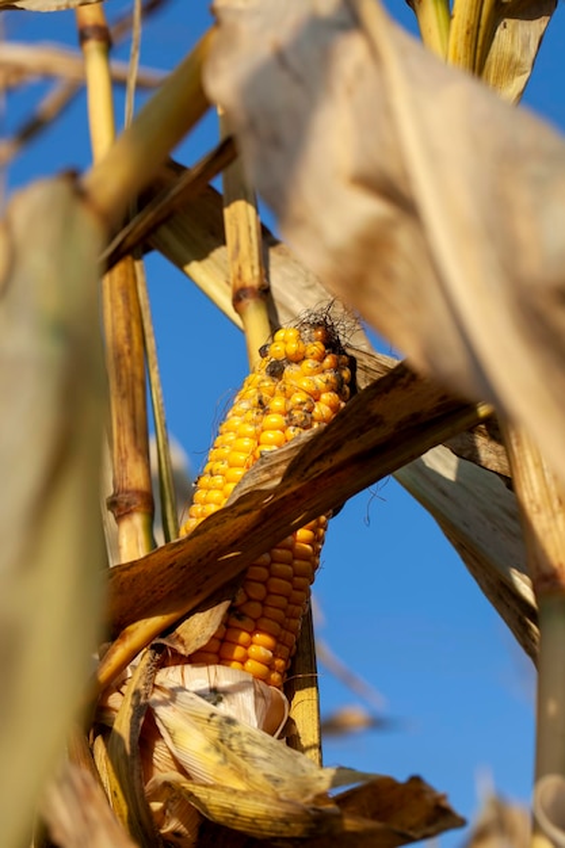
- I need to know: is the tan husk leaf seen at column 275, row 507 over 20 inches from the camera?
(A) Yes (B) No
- A
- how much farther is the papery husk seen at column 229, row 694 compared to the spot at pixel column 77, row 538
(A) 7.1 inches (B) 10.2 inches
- B
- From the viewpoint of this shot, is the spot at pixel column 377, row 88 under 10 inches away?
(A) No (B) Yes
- A
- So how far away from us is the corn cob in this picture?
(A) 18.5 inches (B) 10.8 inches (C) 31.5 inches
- C
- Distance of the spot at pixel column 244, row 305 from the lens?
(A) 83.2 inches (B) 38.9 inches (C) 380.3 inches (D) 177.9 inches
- B
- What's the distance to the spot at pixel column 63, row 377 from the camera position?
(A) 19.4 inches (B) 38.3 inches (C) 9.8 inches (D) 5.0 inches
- A
